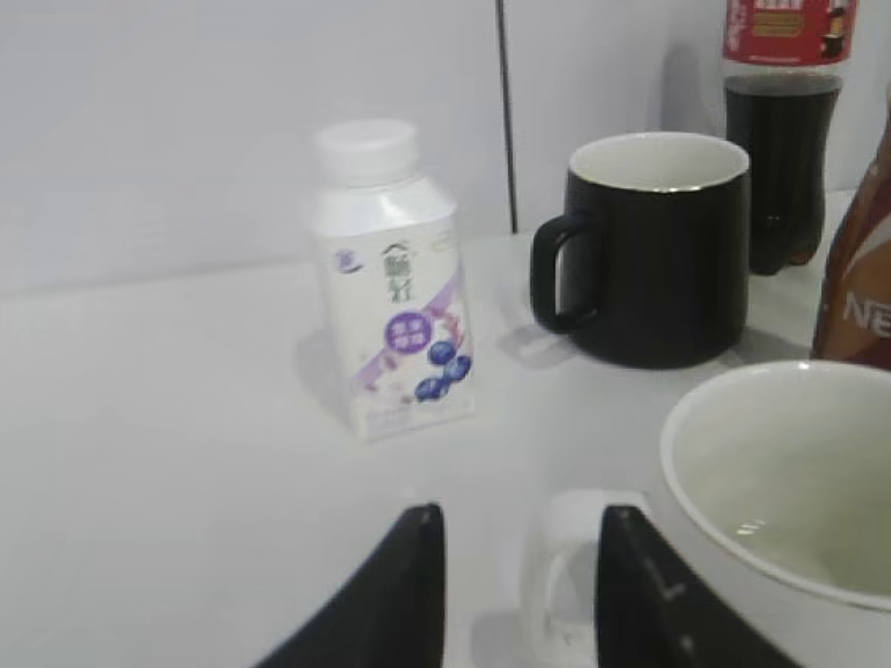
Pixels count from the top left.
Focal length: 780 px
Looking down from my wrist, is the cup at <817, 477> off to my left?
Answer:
no
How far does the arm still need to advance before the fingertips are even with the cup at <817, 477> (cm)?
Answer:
Around 8.7 centimetres to go.
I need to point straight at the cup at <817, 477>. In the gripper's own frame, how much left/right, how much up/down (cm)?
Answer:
Move the gripper 8.4 centimetres right and 3.6 centimetres down.
